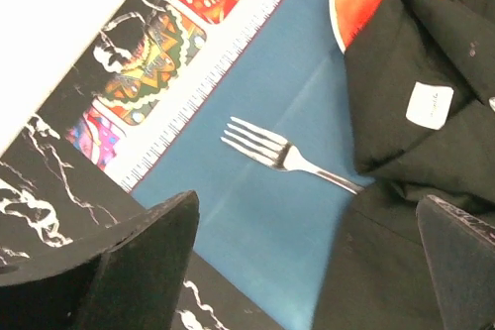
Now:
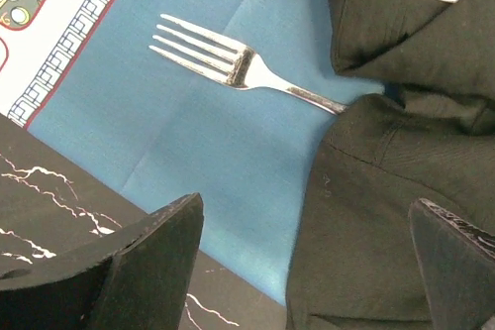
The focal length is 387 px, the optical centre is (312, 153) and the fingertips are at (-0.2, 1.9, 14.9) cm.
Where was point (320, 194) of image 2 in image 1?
[344, 249]
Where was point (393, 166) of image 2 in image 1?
[400, 230]
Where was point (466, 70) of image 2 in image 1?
[448, 176]
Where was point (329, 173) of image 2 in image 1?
[352, 233]
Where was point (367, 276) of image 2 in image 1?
[377, 322]
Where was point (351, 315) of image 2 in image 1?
out of view
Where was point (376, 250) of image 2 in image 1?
[385, 300]
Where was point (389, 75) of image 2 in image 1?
[393, 177]
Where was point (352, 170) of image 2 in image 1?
[370, 231]
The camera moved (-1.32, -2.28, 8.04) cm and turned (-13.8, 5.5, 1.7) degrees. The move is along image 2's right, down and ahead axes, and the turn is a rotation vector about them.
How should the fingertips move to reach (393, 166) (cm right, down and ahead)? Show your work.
Same point in image 1: (400, 230)
Lens distortion: small
With the camera's turn undone = (400, 230) rotated by (13.8, -5.5, -1.7) degrees = (361, 133)
Disparity in y = 133 - 166 = -33 px
Pixels from centre = 133 - 153 = -20 px
Depth = (focal length * move down - pixels from centre * move ahead) / disparity = (387 * (-2.28) - (-20) * 8.04) / (-33) = (-882.36 - (-160.8)) / (-33) = -721.56 / (-33) = 21.9 cm
Right of the camera = (x - centre x) * depth / focal length = (393 - 312) * 21.9 / 387 = 4.6 cm
Down from the camera = (y - centre y) * depth / focal length = (166 - 153) * 21.9 / 387 = 0.7 cm
Offset = (right, down, depth) - fingertips = (4.6, 0.7, 21.9) - (-0.2, 1.9, 14.9) = (4.8, -1.2, 7.0) cm
Between the fingers? no
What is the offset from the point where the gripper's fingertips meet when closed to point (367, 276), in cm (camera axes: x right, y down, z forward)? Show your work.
Same point in image 1: (377, 322)
Lens distortion: small
With the camera's turn undone = (377, 322) rotated by (13.8, -5.5, -1.7) degrees = (339, 217)
Disparity in y = 217 - 276 = -59 px
Pixels from centre = 217 - 153 = 64 px
Depth = (focal length * move down - pixels from centre * move ahead) / disparity = (387 * (-2.28) - 64 * 8.04) / (-59) = (-882.36 - 514.56) / (-59) = -1396.92 / (-59) = 23.7 cm
Right of the camera = (x - centre x) * depth / focal length = (367 - 312) * 23.7 / 387 = 3.4 cm
Down from the camera = (y - centre y) * depth / focal length = (276 - 153) * 23.7 / 387 = 7.5 cm
Offset = (right, down, depth) - fingertips = (3.4, 7.5, 23.7) - (-0.2, 1.9, 14.9) = (3.6, 5.6, 8.8) cm
Between the fingers? no
